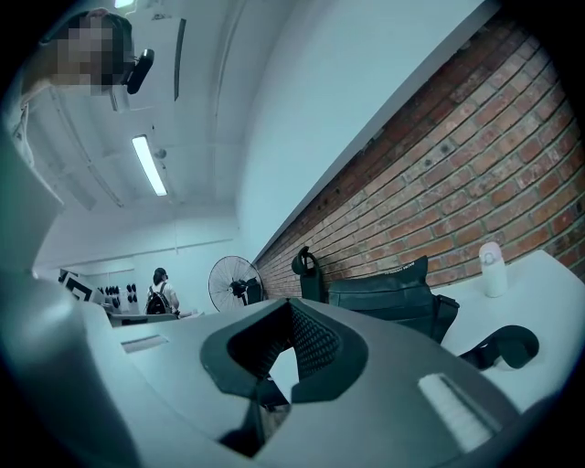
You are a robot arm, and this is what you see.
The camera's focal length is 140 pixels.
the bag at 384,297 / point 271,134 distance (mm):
1351
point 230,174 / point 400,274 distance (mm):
2840
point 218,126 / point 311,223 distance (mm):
1896
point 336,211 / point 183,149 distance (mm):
2348
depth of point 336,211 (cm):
79.7
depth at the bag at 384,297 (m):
0.260
